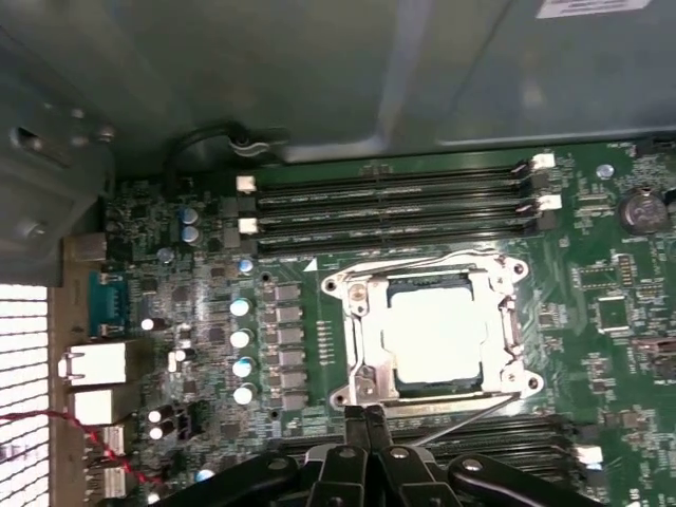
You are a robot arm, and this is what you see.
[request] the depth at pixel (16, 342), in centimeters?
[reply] Its depth is about 15.3 centimeters.
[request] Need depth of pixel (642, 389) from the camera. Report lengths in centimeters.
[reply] I'd estimate 20.2 centimeters.
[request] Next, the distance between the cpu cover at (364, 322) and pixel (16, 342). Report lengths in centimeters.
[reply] Best guess: 14.0 centimeters.
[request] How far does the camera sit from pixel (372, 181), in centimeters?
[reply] Looks like 21.3 centimeters.
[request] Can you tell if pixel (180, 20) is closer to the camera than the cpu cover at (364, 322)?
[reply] yep
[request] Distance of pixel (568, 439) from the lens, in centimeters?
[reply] I'd say 19.0 centimeters.
